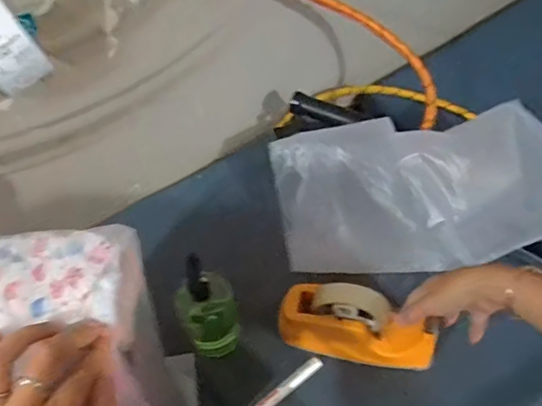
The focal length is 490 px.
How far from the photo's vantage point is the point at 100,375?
305 mm

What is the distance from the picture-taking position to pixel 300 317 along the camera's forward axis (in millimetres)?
629

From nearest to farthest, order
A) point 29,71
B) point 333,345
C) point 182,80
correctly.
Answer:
point 29,71
point 333,345
point 182,80

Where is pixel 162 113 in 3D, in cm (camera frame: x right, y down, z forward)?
(-16.4, -13.2, 74.1)

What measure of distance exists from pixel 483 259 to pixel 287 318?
0.305m

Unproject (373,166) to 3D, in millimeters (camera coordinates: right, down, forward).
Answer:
(144, -48, 717)

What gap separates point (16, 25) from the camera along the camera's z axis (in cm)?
49.1

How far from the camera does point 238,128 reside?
2.777 ft

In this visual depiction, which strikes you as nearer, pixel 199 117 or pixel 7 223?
pixel 7 223

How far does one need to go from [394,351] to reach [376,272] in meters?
0.152

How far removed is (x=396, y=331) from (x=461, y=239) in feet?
0.653

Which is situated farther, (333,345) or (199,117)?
(199,117)

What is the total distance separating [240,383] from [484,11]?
88.5 cm

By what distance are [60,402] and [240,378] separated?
389 mm

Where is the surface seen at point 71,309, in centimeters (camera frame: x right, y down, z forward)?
(-13.5, 7.3, 31.7)

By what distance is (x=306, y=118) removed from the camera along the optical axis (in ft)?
2.595

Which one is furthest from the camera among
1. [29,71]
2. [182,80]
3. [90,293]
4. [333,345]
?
[182,80]

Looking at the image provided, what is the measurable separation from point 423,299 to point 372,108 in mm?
545

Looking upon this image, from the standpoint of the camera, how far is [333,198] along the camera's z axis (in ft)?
2.457

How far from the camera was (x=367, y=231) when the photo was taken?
74.2 centimetres

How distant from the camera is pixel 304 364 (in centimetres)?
64.6

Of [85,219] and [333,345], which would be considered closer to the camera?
[333,345]

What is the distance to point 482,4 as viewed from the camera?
104.5cm
